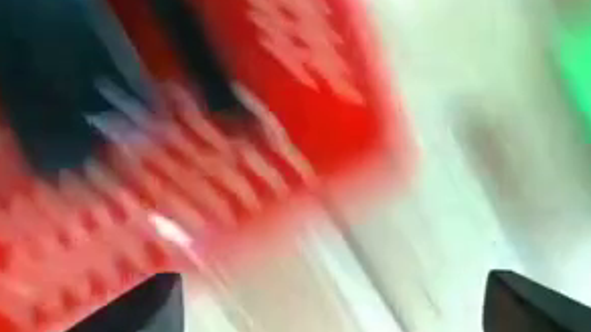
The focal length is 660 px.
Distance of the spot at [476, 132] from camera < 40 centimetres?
Yes

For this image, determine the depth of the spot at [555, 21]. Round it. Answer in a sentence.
From the viewpoint of this photo, the spot at [555, 21] is 19 centimetres away.

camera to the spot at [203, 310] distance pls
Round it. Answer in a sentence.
The range from the camera to the spot at [203, 310] is 20 centimetres.

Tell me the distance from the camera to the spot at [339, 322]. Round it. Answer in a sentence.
The spot at [339, 322] has a depth from the camera of 21 centimetres.

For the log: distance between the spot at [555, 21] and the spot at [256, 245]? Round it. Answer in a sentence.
Between the spot at [555, 21] and the spot at [256, 245], the distance is 11 centimetres.

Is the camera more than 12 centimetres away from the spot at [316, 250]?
Yes

